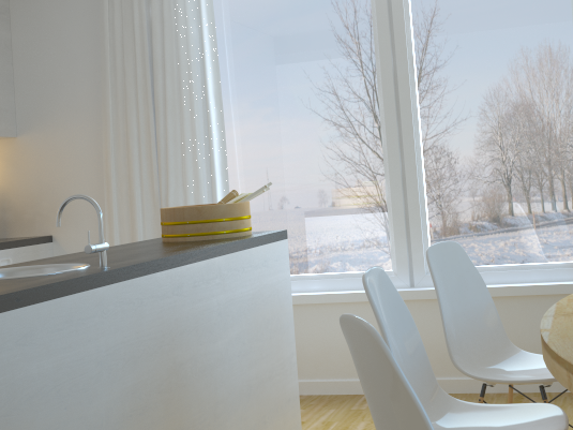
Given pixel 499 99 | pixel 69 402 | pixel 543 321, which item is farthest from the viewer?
pixel 499 99

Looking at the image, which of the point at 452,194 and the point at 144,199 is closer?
the point at 452,194

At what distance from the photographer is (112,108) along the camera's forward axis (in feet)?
18.0

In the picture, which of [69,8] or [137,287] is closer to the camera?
[137,287]

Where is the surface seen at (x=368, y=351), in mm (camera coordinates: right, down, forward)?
(146, 238, 1692)

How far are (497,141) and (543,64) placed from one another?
462mm

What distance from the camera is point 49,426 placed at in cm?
234

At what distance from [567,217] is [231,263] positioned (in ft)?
7.01

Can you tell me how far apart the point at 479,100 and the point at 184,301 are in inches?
97.0

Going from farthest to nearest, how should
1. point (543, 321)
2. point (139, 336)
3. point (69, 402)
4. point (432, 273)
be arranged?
1. point (432, 273)
2. point (139, 336)
3. point (543, 321)
4. point (69, 402)

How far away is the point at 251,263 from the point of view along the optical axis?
3.71 meters

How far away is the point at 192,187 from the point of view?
5.30 meters

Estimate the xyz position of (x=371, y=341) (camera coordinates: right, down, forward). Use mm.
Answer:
(147, 218, 1666)

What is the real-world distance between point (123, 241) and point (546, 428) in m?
3.39

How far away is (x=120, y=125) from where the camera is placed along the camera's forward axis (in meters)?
5.46

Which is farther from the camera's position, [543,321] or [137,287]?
[137,287]

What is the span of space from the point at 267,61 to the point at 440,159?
44.4 inches

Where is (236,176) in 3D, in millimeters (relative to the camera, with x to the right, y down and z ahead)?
(-287, -222, 5422)

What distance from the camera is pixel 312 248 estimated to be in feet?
17.4

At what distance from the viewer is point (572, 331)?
7.85 ft

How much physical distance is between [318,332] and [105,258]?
8.61 feet

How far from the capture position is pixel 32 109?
5.70 m

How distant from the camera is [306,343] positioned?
207 inches
